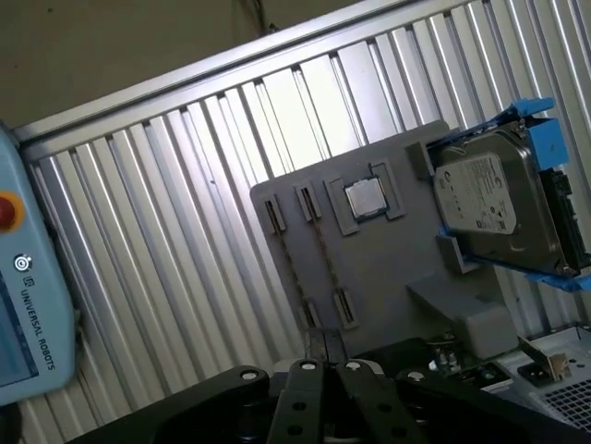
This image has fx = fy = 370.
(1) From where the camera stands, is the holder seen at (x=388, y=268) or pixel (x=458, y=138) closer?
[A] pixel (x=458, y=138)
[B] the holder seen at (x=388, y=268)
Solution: [A]
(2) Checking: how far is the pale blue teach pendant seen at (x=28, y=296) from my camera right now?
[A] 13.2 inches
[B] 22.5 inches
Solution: [A]
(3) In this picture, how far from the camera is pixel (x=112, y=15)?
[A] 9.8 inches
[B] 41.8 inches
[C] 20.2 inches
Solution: [B]
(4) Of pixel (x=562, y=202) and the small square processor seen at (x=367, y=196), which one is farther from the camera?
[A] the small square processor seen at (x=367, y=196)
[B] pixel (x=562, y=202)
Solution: [A]
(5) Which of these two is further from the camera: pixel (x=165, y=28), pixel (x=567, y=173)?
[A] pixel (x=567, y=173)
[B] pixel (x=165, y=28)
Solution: [B]
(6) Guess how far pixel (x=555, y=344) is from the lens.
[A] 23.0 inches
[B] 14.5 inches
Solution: [B]
